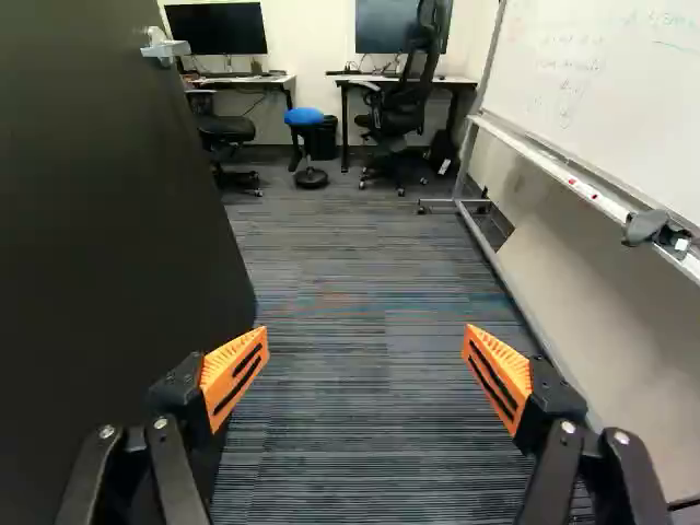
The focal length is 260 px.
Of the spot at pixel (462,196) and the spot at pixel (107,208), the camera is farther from the spot at pixel (462,196).
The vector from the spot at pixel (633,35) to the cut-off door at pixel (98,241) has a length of 131.3 cm.
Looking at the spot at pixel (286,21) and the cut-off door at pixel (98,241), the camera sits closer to the cut-off door at pixel (98,241).
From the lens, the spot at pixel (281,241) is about 173.4 cm away.
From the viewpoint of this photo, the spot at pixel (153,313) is 53.9 cm away.
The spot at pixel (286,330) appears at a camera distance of 119.8 cm.
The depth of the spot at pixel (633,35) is 64.4 cm.
